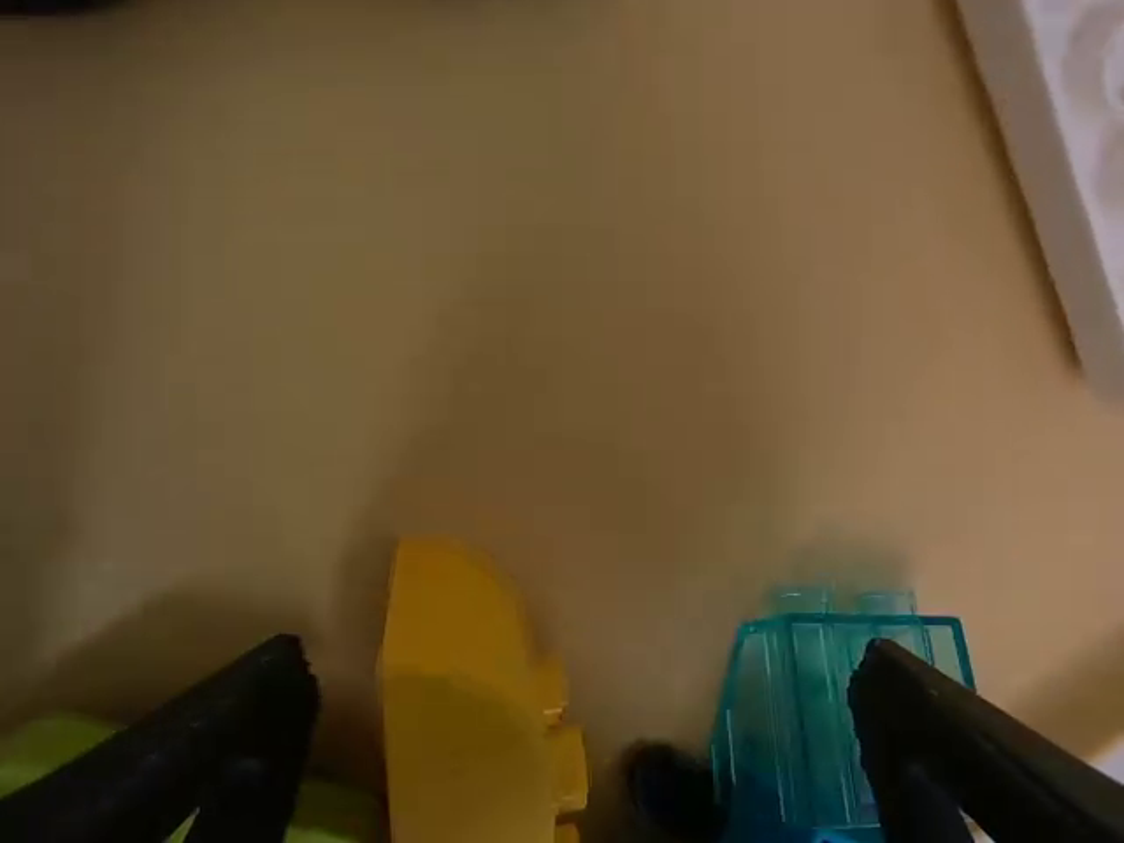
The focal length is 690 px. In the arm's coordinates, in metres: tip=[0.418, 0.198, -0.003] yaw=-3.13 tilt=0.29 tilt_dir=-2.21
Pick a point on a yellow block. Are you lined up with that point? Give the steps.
Yellow block: pixel (461, 712)
Where the gripper would land: (561, 617)
Error right in the picture ≈ -0.016 m
Error up in the picture ≈ 0.006 m (as if seen from straight overhead; perspective puts the point's pixel below the landing spot)
Picture right, in the arm's axes = (cos(yaw), sin(yaw)) = (cos(-3.13), sin(-3.13)) = (-1.000, -0.012)
Picture up, in the arm's axes = (-sin(yaw), cos(yaw)) = (0.012, -1.000)
Move = error right * picture right + error up * picture up = -0.016 * (-1.000, -0.012) + 0.006 * (0.012, -1.000) = (0.016, -0.006) m
Goal = tip + move = (0.418, 0.198) + (0.016, -0.006) = (0.434, 0.192) m
Length of the move = sqrt(0.016^2 + (-0.006)^2) = 0.017 m
Lined up (within 0.02 m)? 0.017 < 0.02, so yes
